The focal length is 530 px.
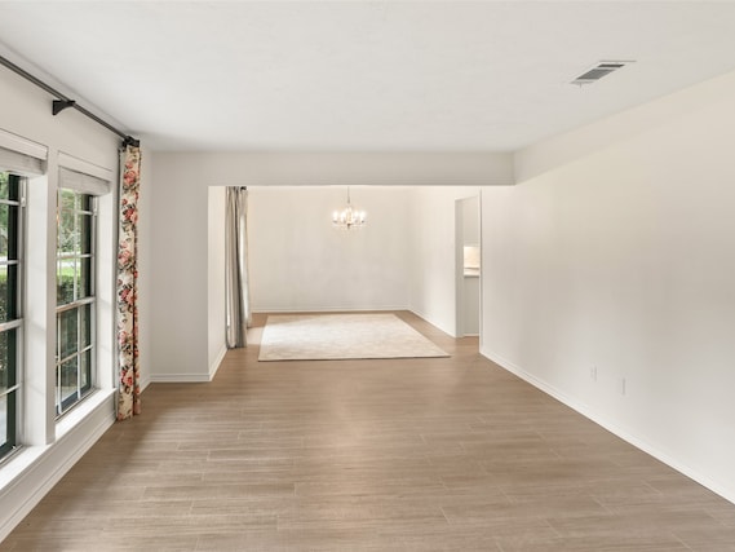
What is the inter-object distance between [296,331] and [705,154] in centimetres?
683

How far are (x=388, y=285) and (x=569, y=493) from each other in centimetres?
890

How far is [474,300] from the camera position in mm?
8637

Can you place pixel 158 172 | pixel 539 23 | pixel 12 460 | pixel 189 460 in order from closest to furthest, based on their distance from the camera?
pixel 539 23, pixel 12 460, pixel 189 460, pixel 158 172

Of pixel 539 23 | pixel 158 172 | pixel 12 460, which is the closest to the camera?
pixel 539 23

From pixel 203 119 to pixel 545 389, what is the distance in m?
4.01

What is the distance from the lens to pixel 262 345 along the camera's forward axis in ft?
25.4

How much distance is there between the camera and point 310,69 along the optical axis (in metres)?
2.98

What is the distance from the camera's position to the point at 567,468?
11.4 feet

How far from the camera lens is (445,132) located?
470cm

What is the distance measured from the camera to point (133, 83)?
323 centimetres

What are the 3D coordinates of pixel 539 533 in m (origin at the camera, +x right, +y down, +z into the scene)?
(0.87, 1.30, 2.71)

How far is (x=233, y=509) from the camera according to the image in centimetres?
293

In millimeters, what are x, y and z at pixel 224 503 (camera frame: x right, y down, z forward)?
(-810, 1284, 2999)

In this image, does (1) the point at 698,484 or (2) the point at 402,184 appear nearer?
(1) the point at 698,484

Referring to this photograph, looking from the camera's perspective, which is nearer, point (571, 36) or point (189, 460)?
point (571, 36)

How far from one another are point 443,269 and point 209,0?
722cm

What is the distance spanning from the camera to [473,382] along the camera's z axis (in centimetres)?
567

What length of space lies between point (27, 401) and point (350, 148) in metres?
3.54

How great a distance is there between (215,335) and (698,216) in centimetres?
500

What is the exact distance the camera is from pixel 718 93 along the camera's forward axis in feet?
10.4

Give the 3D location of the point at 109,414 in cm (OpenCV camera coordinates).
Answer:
(-208, 111, 426)

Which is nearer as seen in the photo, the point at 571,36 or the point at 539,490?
the point at 571,36
